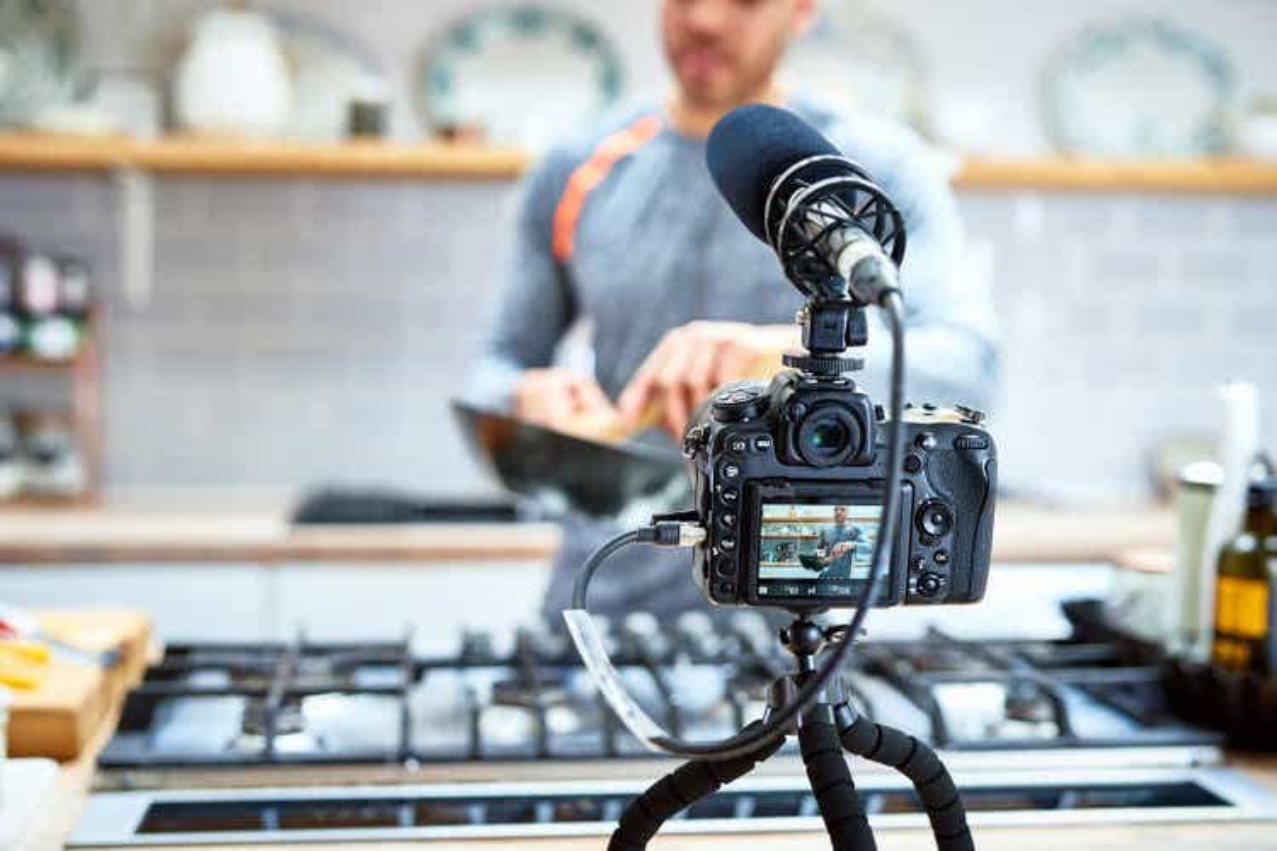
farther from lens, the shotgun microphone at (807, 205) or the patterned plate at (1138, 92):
the patterned plate
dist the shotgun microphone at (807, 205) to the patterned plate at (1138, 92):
2.50 meters
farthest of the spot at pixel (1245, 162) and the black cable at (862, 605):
the spot at pixel (1245, 162)
